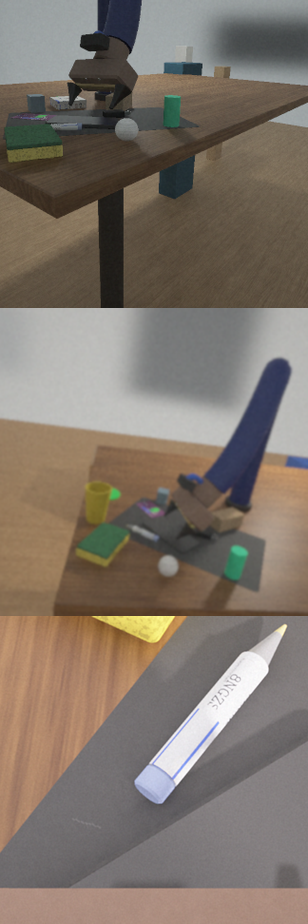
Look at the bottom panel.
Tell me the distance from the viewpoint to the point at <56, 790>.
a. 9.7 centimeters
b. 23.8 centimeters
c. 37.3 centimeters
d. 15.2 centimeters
d. 15.2 centimeters
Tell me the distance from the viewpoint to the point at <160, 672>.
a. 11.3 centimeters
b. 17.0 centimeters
b. 17.0 centimeters
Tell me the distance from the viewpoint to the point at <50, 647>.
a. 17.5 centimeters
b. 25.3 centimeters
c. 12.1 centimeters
a. 17.5 centimeters
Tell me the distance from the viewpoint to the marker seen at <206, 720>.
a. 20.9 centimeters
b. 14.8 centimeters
b. 14.8 centimeters
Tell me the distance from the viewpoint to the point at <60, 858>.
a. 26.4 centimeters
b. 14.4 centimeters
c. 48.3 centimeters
b. 14.4 centimeters
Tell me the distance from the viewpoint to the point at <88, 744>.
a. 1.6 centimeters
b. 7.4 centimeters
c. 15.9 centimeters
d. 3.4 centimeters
c. 15.9 centimeters
